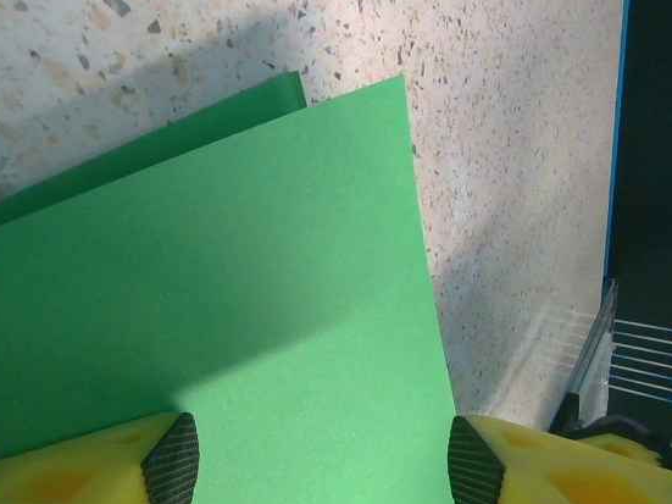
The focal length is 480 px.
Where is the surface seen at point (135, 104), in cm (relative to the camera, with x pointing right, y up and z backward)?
(-3.8, 2.8, -8.8)

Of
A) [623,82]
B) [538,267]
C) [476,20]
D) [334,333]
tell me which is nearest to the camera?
[334,333]

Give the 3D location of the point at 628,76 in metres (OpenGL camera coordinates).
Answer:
(0.309, 0.185, -0.514)

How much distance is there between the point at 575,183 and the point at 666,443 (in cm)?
22.3

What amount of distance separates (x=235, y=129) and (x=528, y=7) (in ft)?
0.70

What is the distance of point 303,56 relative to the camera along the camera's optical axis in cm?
12.3

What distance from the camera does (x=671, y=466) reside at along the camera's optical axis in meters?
0.19

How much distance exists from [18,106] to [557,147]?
327mm

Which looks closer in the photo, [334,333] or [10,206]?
[10,206]

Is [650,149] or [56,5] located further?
[650,149]

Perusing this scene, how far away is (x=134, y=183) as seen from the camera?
0.08 metres

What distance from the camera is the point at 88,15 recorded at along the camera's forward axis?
8.0cm

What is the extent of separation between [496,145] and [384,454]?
0.536 ft

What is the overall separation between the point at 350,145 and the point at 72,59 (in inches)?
2.18

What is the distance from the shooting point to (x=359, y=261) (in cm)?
11.3

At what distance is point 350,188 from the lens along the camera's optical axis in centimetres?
10.7

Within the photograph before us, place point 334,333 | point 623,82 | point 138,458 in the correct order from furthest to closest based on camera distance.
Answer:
1. point 623,82
2. point 334,333
3. point 138,458

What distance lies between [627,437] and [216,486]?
18.9 centimetres

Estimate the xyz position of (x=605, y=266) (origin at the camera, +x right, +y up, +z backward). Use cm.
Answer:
(33.0, -1.8, -59.2)

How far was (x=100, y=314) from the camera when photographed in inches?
3.08

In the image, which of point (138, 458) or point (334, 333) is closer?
point (138, 458)

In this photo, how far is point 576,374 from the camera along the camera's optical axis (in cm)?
49.2

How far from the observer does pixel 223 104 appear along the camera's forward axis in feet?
0.34
